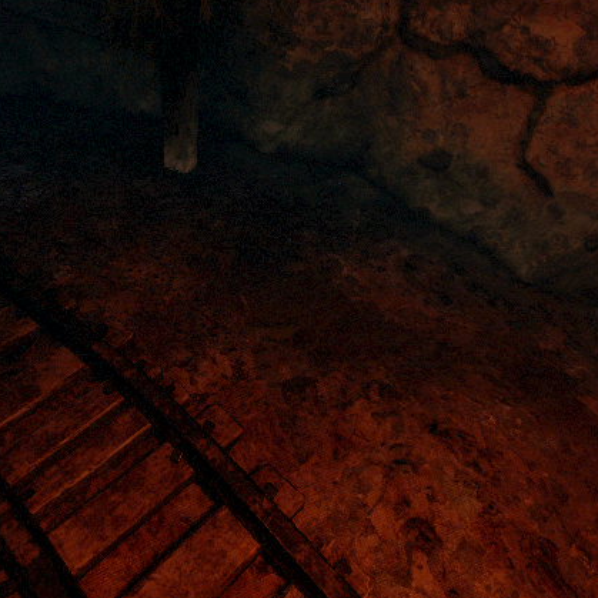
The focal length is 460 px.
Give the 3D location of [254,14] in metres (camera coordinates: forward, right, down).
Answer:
(3.63, -0.36, -2.33)

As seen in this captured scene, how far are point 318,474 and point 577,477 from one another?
1.30 m

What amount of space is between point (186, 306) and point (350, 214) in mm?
1789

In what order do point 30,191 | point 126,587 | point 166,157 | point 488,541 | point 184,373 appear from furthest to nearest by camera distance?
point 166,157
point 30,191
point 184,373
point 488,541
point 126,587

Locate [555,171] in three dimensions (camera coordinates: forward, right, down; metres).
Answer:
(3.40, 1.92, -0.96)

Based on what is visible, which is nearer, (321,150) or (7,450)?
(7,450)

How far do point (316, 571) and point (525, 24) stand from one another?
3.53 meters

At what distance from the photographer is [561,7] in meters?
2.92

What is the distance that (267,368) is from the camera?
2.72 m

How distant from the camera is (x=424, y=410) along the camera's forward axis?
8.14 ft

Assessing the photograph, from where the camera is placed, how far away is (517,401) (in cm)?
260

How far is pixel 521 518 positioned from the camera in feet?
7.03

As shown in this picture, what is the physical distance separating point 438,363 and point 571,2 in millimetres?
2478

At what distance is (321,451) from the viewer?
92.8 inches

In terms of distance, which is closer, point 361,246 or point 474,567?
point 474,567

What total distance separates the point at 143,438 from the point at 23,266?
1384mm

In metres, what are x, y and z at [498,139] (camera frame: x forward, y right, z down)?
(3.55, 1.57, -1.26)

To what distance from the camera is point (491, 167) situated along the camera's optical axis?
12.0ft

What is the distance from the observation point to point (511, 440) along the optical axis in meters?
2.43

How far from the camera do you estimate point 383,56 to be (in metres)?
3.65

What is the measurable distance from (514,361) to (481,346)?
0.22 meters

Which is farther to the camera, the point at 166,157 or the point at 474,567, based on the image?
the point at 166,157

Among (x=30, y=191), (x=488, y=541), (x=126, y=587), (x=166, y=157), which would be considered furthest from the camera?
(x=166, y=157)
